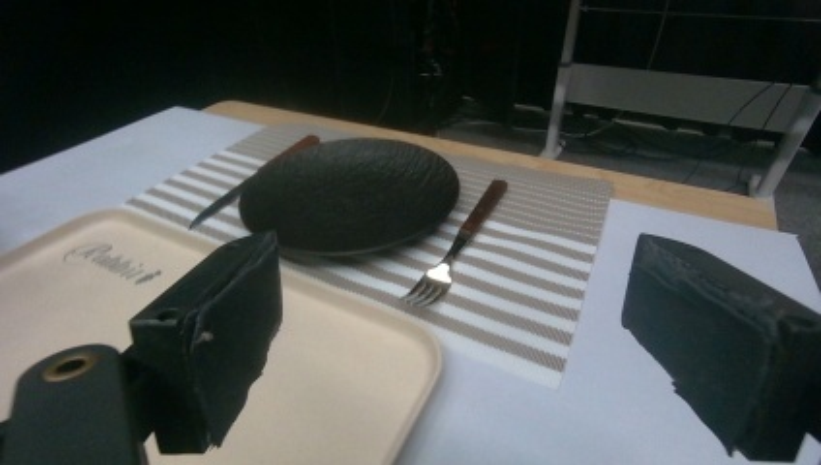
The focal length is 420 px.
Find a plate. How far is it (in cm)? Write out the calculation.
Pixel: (351, 194)
Endpoints: (241, 196), (457, 196)
Size in pixels = 457 - 241 = 216 px
True size ≈ 20.5 cm
Depth = focal length · true size / size in pixels = 420 · 20.5 / 216 = 39.9 cm
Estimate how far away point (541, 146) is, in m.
1.874
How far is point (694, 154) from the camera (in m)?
1.760
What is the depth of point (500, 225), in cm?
38.5
